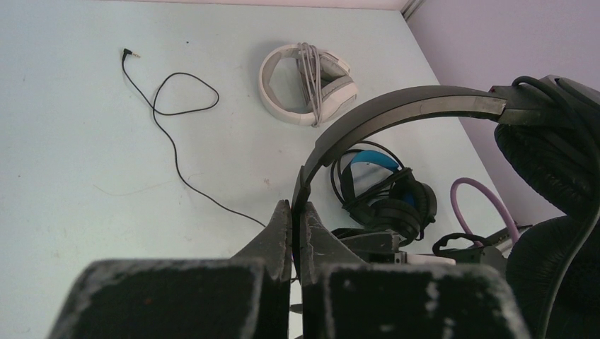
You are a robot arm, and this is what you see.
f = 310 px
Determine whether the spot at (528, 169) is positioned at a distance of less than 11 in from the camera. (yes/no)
yes
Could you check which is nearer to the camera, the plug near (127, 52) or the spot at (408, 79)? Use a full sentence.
Of the two, the plug near (127, 52) and the spot at (408, 79), the one nearest the camera is the plug near (127, 52).
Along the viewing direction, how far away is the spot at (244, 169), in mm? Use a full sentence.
The spot at (244, 169) lies at roughly 564 mm from the camera.
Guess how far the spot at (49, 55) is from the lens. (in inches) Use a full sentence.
The spot at (49, 55) lies at roughly 20.1 in from the camera.
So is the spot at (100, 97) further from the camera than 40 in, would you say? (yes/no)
no
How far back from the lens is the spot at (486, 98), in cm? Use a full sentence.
The spot at (486, 98) is at a depth of 10.9 cm.
